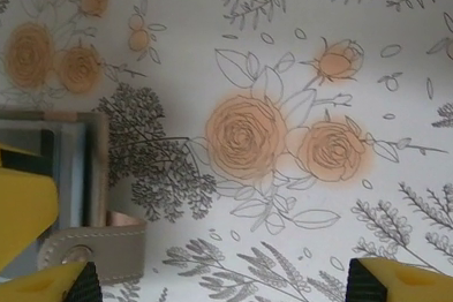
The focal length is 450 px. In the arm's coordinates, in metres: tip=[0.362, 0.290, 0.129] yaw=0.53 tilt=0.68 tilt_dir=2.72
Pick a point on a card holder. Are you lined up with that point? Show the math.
Card holder: at (98, 235)
Spot straight below the gripper: (332, 212)
Offset right in the image ≈ -0.067 m
Offset up in the image ≈ -0.002 m
Image right, in the arm's axes = (cos(yaw), sin(yaw)) = (cos(0.53), sin(0.53)) = (0.863, 0.506)
Image up, in the arm's axes = (-sin(yaw), cos(yaw)) = (-0.506, 0.863)
Move = offset right × image right + offset up × image up = -0.067 × (0.863, 0.506) + (-0.002) × (-0.506, 0.863) = (-0.057, -0.036) m
New position = tip + move = (0.362, 0.290) + (-0.057, -0.036) = (0.305, 0.254) m
Distance to move = √((-0.057)² + (-0.036)²) = 0.067 m
Lined up (within 0.02 m)? 0.067 ≥ 0.02, so no
